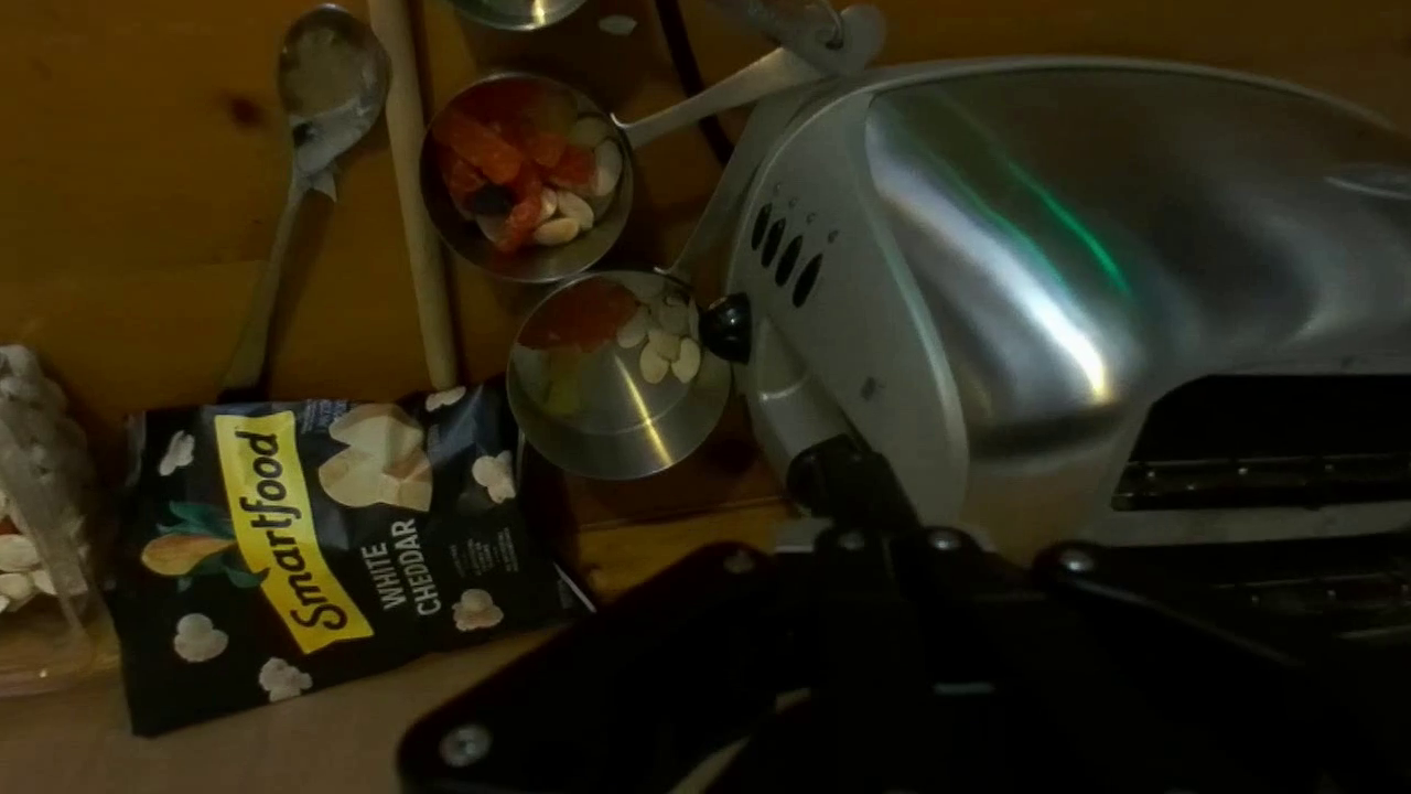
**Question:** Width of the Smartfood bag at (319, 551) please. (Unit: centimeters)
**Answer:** approximately 11.3 cm

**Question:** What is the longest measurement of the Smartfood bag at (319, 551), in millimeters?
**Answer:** approximately 161 mm

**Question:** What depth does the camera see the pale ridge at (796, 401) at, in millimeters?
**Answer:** approximately 256 mm

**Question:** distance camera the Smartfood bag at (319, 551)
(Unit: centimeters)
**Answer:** approximately 30.4 cm

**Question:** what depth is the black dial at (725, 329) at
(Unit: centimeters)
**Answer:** approximately 27.1 cm

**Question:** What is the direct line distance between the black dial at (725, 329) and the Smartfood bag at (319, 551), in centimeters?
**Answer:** approximately 17.5 cm

